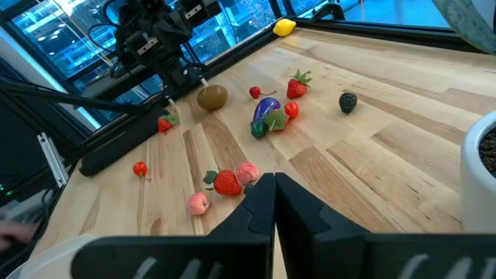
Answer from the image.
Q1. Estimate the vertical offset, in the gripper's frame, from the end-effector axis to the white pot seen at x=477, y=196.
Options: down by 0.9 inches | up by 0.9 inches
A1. down by 0.9 inches

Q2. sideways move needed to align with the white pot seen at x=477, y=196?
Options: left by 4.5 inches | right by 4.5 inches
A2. right by 4.5 inches

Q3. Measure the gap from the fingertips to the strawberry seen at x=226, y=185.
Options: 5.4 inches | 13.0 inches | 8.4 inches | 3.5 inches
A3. 8.4 inches

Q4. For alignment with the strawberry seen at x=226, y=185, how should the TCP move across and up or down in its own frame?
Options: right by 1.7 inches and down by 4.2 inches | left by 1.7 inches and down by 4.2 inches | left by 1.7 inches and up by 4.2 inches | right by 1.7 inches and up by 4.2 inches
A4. left by 1.7 inches and down by 4.2 inches

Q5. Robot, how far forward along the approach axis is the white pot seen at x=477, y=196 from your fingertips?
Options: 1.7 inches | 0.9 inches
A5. 0.9 inches

